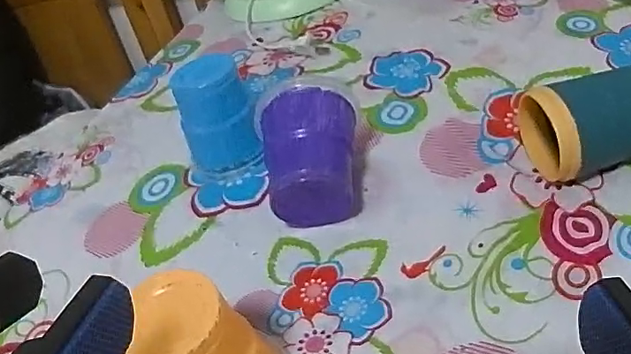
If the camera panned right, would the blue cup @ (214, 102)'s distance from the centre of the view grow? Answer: Yes
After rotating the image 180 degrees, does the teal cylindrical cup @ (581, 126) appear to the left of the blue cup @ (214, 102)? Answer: Yes
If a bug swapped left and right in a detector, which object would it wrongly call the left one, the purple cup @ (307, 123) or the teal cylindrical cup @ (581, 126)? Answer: The teal cylindrical cup
